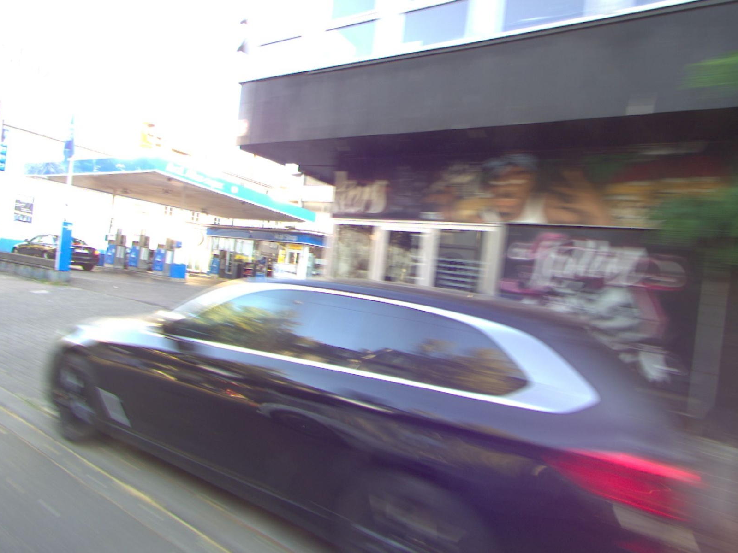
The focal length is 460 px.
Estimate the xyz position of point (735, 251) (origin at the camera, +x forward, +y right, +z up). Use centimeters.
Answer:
(485, 408, 27)

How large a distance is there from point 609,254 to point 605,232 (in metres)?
0.30

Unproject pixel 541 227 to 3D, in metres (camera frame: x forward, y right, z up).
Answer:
(6.39, 2.47, 0.67)

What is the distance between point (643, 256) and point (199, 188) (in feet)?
59.4

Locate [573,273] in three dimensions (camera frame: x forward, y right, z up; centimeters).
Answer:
(611, 282, 4)

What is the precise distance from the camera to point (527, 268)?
6.48 metres

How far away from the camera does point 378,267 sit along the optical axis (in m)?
8.14

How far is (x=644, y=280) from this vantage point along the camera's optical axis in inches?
221

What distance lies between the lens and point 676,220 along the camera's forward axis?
196 inches

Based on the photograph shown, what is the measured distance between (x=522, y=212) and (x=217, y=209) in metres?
22.7

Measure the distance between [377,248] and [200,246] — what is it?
115ft

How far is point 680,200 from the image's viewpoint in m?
5.16

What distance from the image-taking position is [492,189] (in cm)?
704

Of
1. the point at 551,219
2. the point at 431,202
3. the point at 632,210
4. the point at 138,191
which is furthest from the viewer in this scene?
the point at 138,191

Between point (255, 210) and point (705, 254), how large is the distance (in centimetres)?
2211

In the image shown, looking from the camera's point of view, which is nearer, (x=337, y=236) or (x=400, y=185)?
(x=400, y=185)

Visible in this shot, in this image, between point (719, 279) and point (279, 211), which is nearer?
point (719, 279)

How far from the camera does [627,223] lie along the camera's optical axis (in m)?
5.96

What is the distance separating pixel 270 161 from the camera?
9586 mm

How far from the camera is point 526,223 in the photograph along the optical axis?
652 cm

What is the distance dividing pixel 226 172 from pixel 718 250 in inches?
1946

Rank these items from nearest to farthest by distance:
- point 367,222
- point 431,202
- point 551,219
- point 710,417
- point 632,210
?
point 710,417
point 632,210
point 551,219
point 431,202
point 367,222

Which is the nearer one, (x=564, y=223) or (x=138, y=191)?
(x=564, y=223)
